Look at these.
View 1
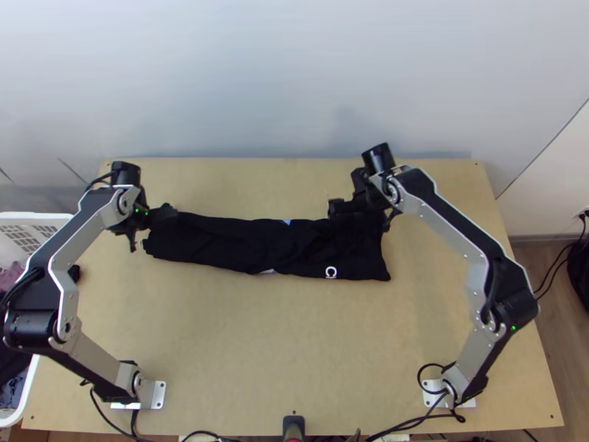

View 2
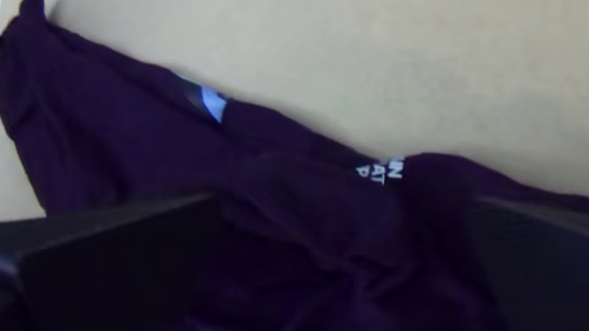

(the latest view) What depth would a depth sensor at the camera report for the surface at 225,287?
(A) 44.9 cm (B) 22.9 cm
(B)
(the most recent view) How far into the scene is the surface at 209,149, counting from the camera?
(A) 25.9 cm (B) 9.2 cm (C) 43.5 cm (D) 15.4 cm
(A)
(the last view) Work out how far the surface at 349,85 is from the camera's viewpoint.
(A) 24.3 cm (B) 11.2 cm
(A)
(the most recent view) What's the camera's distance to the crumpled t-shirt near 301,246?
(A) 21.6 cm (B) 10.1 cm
(A)
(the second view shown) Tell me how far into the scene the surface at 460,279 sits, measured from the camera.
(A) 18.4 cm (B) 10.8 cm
(A)
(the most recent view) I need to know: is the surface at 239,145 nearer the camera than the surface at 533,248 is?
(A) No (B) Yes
(A)
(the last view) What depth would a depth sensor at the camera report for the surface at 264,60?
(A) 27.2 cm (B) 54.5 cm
(A)
